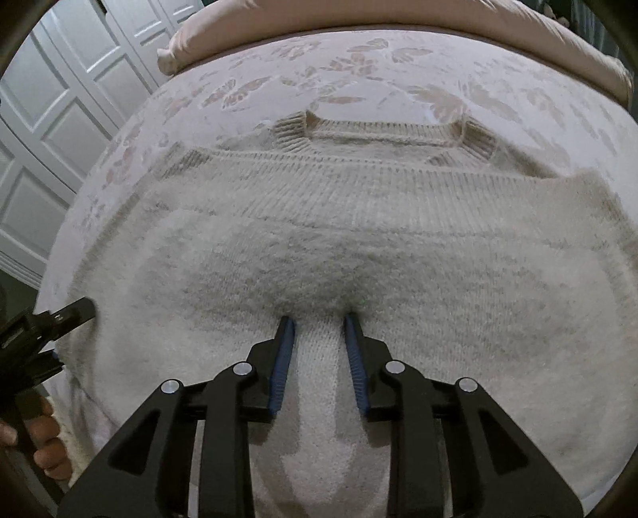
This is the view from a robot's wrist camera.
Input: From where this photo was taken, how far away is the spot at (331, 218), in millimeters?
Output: The camera is 133 millimeters from the spot at (331, 218).
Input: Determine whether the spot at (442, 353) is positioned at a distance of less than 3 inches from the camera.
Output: No
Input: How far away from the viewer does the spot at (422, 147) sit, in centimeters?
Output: I'd say 15.5 centimeters.
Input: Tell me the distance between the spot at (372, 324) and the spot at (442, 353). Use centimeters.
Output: Straight line: 3.6 centimeters.
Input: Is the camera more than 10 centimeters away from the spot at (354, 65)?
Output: Yes
